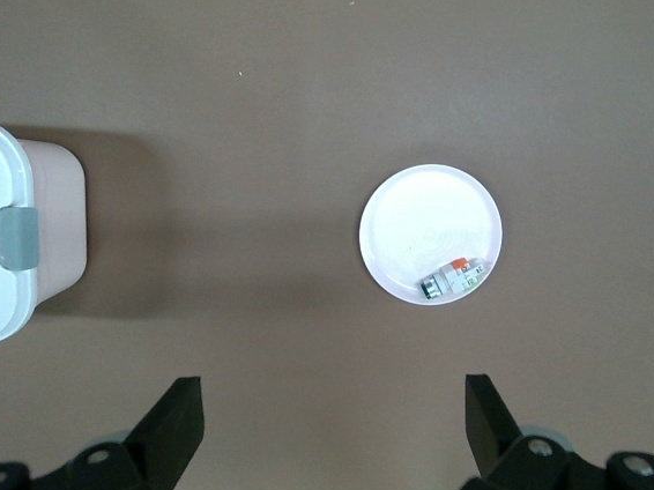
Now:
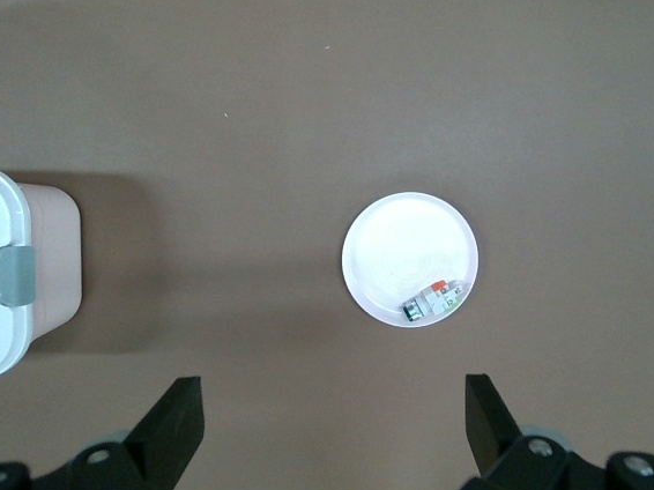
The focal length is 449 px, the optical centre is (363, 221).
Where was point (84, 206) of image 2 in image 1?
[89, 165]
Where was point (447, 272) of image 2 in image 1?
[468, 249]
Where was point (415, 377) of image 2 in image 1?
[429, 355]
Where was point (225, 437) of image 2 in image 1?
[233, 406]
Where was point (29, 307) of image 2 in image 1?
[33, 272]
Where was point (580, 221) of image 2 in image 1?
[612, 202]
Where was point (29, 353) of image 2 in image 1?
[34, 316]
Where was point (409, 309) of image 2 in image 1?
[427, 286]
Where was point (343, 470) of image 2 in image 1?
[351, 443]
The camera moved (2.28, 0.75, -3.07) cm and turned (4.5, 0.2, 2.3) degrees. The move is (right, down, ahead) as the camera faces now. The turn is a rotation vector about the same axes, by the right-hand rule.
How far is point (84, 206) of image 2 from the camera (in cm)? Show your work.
In image 1: (89, 165)
Lens distortion: small
Corrected for the turn = (89, 165) rotated by (-4.5, -0.2, -2.3) degrees = (87, 211)
Disparity in y = 211 - 206 = 5 px, too small to triangulate
Depth ≈ 62.8 cm
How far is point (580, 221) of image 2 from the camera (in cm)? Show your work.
In image 1: (612, 202)
Lens distortion: small
Corrected for the turn = (612, 202) rotated by (-4.5, -0.2, -2.3) degrees = (609, 227)
Disparity in x = 609 - 580 = 29 px
Pixels from centre = 609 - 363 = 246 px
Depth = (focal length · move right - pixels from centre · move ahead) / disparity = (449 · 2.28 - 246 · (-3.07)) / 29 = (1023.72 - (-755.22)) / 29 = 1778.94 / 29 = 61.3 cm
